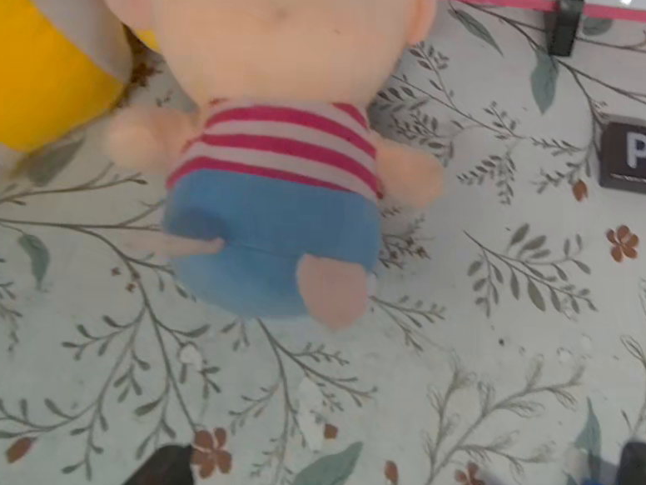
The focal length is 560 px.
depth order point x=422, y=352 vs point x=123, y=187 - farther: point x=123, y=187
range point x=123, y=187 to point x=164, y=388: 9 cm
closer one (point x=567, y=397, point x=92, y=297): point x=567, y=397
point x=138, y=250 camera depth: 28 cm
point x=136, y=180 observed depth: 30 cm
